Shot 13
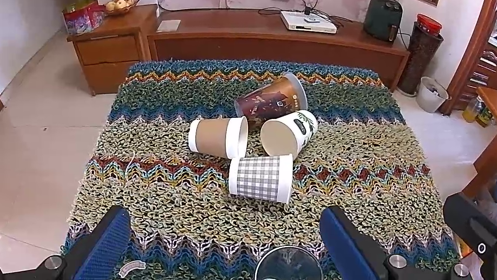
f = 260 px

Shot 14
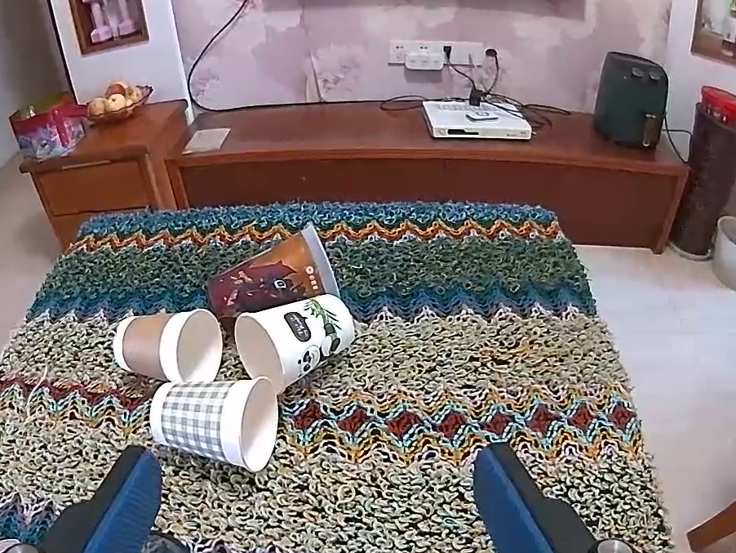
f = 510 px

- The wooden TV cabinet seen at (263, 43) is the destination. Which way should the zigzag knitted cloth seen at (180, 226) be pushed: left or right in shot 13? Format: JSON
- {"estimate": "right"}
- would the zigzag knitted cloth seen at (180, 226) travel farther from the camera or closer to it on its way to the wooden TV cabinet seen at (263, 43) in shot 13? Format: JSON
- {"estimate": "farther"}
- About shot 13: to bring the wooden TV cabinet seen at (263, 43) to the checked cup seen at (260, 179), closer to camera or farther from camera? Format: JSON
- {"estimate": "closer"}
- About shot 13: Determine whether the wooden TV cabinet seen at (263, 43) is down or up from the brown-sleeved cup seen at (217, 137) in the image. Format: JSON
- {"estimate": "up"}
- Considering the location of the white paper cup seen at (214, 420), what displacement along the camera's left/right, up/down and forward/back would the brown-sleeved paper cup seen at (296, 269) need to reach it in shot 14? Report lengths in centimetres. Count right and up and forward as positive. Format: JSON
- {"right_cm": -5.5, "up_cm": -11.9, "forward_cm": -10.9}
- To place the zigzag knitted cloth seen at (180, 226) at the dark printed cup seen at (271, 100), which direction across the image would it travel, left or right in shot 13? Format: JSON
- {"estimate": "right"}
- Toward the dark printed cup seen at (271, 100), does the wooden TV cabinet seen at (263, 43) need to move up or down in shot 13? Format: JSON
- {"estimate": "down"}
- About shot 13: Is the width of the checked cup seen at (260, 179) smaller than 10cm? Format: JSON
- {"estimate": true}
